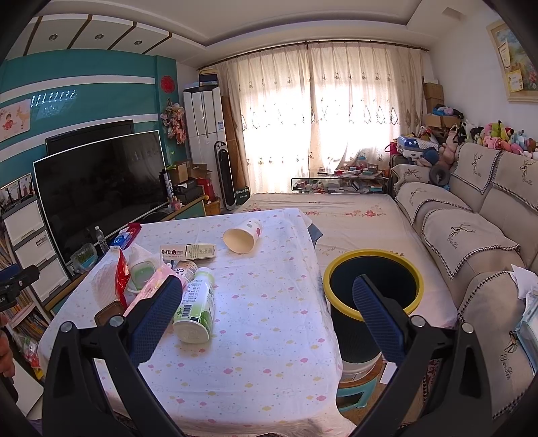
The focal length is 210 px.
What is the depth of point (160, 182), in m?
2.057
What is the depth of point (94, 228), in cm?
130.9
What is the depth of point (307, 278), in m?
0.368
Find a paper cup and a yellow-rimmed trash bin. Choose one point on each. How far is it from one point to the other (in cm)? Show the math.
Paper cup: at (239, 238), depth: about 46.7 cm
Yellow-rimmed trash bin: at (395, 276), depth: about 43.7 cm
Gap across the image: about 39.9 cm
Depth gap = 46.7 - 43.7 = 3.0 cm
Distance = sqrt(gap across the image^2 + depth gap^2) = sqrt(39.9^2 + 3.0^2) = 40.0 cm
